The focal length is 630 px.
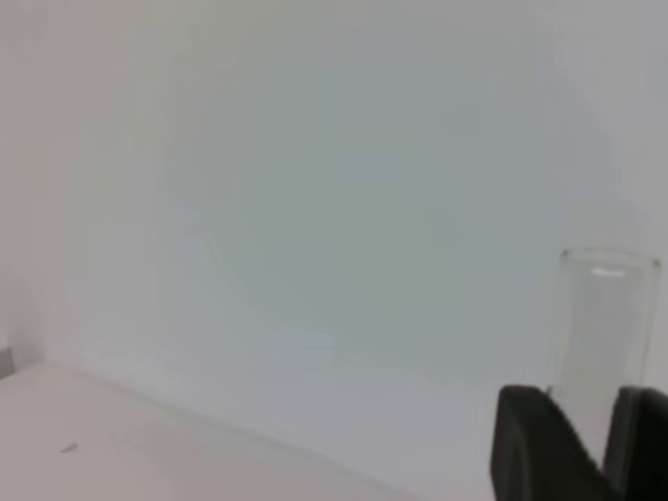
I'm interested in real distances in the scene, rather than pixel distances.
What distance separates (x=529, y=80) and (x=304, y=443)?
295 millimetres

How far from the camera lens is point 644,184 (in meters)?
0.302

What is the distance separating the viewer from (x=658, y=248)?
0.306 metres

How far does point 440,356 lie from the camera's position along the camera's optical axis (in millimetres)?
390

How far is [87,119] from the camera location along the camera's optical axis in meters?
0.515

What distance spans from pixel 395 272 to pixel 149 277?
23.2cm

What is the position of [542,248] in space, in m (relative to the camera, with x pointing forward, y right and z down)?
(0.337, 0.116, -0.011)

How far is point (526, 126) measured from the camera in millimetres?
325

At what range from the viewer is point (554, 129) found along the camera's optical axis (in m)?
0.318

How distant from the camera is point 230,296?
485 millimetres

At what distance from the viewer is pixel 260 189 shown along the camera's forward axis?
44.4 centimetres

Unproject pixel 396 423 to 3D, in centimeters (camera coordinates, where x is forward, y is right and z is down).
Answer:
(42.2, 4.9, 10.2)

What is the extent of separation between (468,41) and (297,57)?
11.2cm

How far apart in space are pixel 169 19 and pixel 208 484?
1.066 feet

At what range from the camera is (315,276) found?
0.430m

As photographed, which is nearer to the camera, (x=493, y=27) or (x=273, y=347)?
(x=493, y=27)

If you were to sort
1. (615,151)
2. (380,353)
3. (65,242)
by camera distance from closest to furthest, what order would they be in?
(615,151)
(380,353)
(65,242)

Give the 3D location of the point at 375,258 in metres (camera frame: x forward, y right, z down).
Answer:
(0.396, 0.033, -0.007)

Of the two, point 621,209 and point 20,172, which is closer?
point 621,209

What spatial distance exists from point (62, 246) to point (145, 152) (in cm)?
14.4

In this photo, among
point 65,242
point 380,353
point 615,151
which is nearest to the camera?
point 615,151

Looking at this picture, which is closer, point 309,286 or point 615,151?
point 615,151

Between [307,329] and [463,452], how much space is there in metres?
0.131
